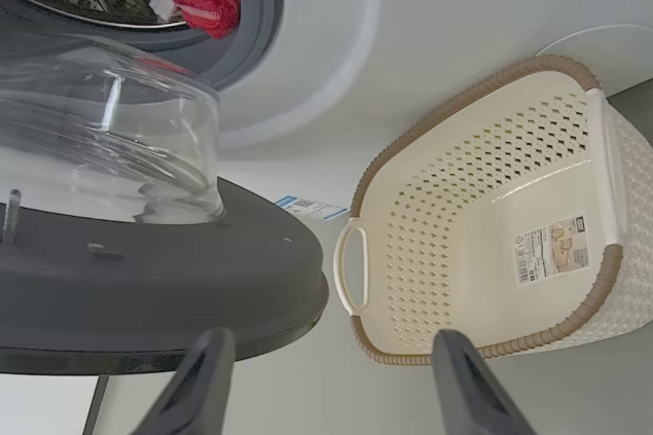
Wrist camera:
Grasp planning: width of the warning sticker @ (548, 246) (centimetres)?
About 4.9 centimetres, judging by the image.
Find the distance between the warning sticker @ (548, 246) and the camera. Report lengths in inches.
19.2 inches.
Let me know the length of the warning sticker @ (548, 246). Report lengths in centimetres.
close to 7.1 centimetres
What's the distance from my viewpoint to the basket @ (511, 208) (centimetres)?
Close to 53.5 centimetres.
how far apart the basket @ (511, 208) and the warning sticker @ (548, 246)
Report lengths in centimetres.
About 6.5 centimetres apart.
